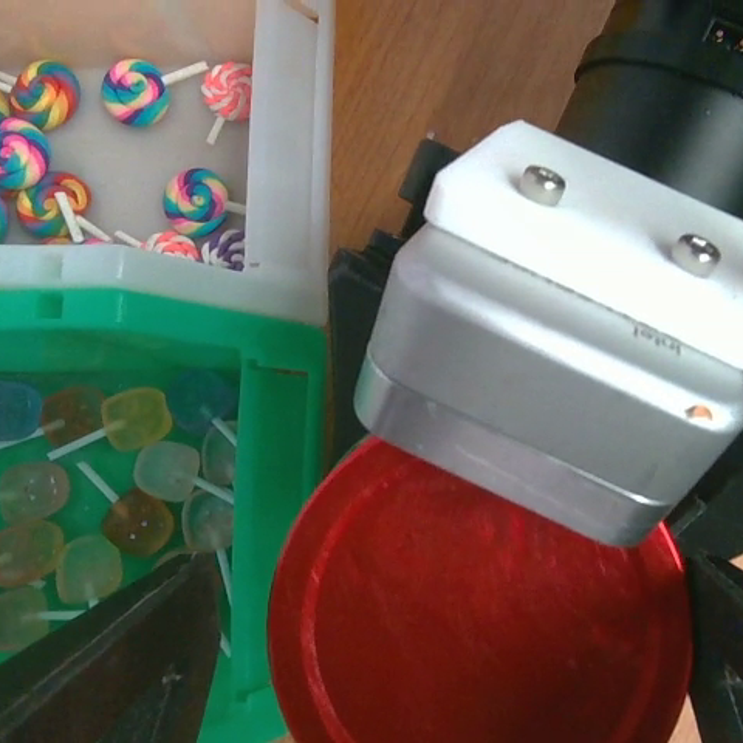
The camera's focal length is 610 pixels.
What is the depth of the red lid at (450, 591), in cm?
9.1
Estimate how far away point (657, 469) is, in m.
0.064
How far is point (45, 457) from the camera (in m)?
0.208
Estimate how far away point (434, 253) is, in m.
0.065
